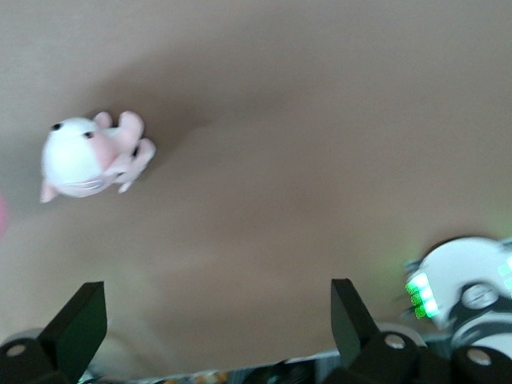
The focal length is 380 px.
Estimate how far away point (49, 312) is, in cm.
96.3
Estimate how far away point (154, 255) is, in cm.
79.7
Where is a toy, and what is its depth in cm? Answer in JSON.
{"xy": [88, 155], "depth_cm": 52.0}
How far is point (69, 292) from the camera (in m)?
0.908
